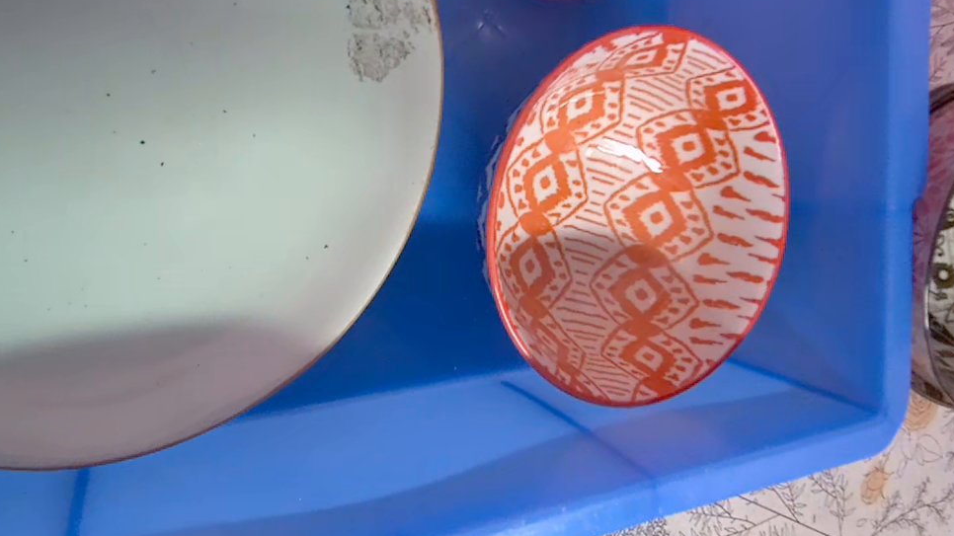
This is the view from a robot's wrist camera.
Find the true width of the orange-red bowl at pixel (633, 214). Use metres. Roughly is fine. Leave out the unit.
0.11
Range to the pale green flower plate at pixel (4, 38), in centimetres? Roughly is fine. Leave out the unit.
18
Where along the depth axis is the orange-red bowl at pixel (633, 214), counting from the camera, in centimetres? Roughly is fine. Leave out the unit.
27
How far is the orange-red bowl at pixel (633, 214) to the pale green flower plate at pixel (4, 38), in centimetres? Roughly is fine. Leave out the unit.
22
